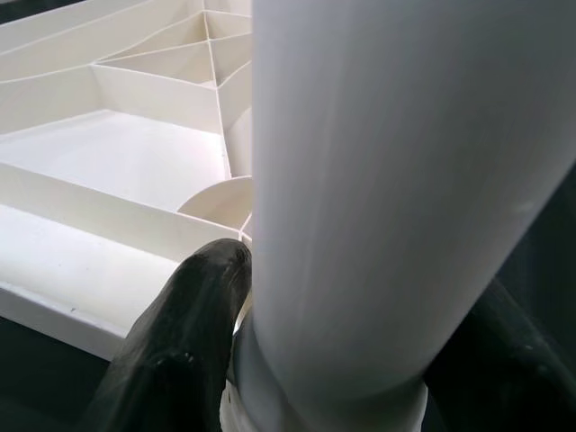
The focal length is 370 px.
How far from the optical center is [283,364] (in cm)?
6.2

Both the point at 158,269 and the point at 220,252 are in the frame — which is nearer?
the point at 220,252

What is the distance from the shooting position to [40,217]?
0.619ft

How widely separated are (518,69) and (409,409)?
2.37 inches

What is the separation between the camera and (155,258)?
0.171m

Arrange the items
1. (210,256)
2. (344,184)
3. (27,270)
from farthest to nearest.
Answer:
(27,270) > (210,256) > (344,184)

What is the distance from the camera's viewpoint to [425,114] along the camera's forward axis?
0.136 feet

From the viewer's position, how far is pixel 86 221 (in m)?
0.181

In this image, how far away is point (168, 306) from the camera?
0.206ft

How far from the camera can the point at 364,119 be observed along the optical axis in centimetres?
4.4

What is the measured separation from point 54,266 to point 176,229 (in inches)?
2.47

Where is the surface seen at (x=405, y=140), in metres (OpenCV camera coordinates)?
(0.014, -0.009, 0.044)

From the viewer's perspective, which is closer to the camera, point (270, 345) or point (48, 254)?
point (270, 345)

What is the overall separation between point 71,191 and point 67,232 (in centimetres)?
2.4

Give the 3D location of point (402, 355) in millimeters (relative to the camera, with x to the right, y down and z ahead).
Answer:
(18, 22, 56)

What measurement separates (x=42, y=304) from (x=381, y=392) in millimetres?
118

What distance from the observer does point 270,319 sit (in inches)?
2.38

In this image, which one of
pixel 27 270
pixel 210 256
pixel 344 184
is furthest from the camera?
pixel 27 270

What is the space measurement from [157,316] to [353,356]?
3.3cm

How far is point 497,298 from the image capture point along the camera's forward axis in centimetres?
6.1

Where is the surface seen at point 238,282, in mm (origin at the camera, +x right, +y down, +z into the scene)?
(-11, 15, 78)

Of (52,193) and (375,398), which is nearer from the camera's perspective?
(375,398)

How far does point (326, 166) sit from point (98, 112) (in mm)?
264
